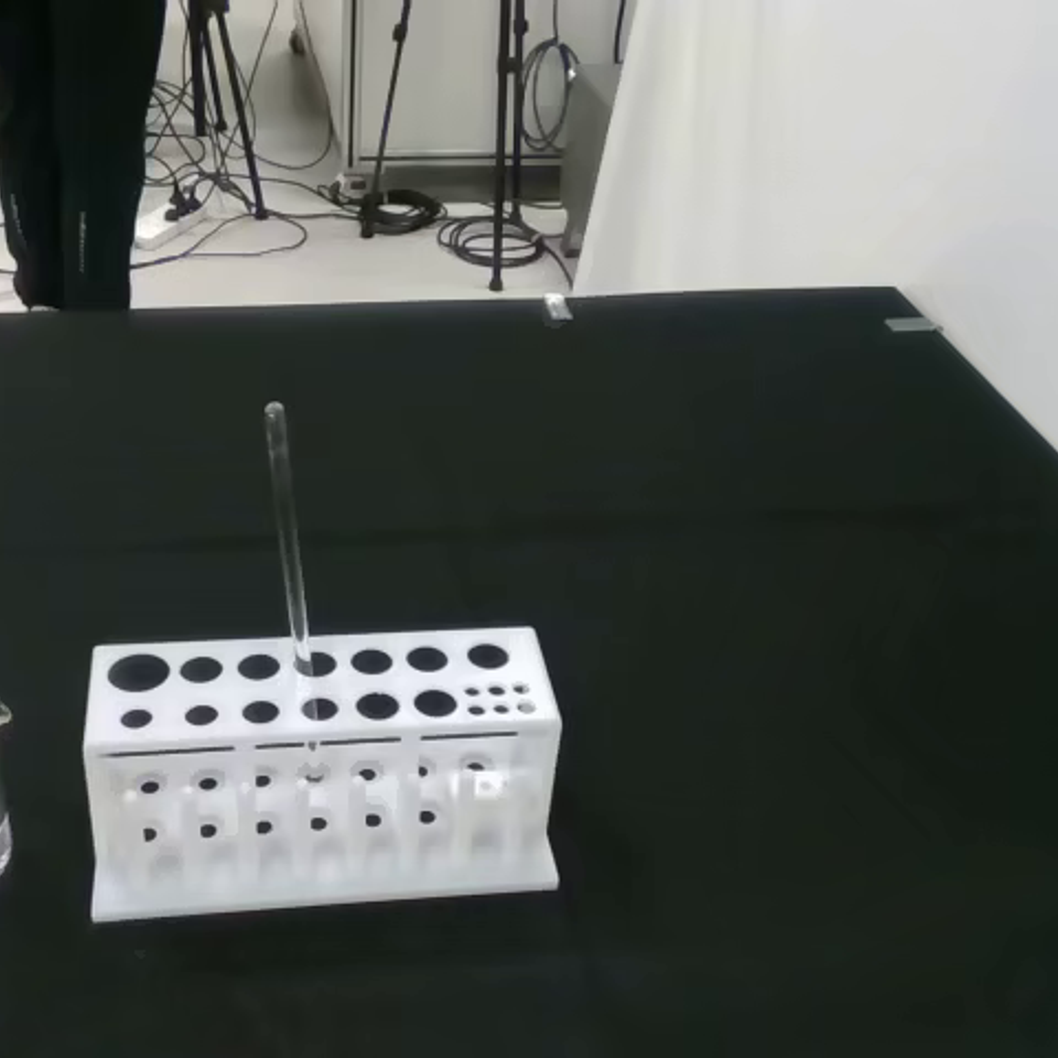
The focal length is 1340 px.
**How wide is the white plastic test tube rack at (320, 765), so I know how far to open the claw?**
About 13.1 cm

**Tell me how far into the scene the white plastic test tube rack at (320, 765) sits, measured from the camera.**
About 65.1 cm

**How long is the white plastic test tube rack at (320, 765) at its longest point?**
About 22.5 cm

